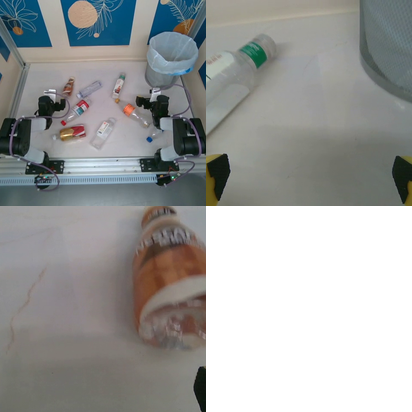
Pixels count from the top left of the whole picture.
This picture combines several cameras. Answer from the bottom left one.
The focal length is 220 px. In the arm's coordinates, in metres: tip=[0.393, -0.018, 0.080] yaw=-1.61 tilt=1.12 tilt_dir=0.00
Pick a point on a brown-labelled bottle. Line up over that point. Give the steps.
Brown-labelled bottle: at (178, 281)
Where the gripper would land: (94, 409)
Error right in the picture ≈ 0.057 m
Error up in the picture ≈ 0.058 m
Picture right, in the arm's axes = (cos(yaw), sin(yaw)) = (cos(-1.61), sin(-1.61)) = (-0.039, -0.999)
Picture up, in the arm's axes = (-sin(yaw), cos(yaw)) = (0.999, -0.039)
Move = error right × picture right + error up × picture up = 0.057 × (-0.039, -0.999) + 0.058 × (0.999, -0.039) = (0.056, -0.059) m
Goal = tip + move = (0.393, -0.018) + (0.056, -0.059) = (0.449, -0.077) m
Distance to move = √(0.056² + (-0.059)²) = 0.081 m
Lined up to begin with (within 0.02 m)? 0.081 ≥ 0.02, so no
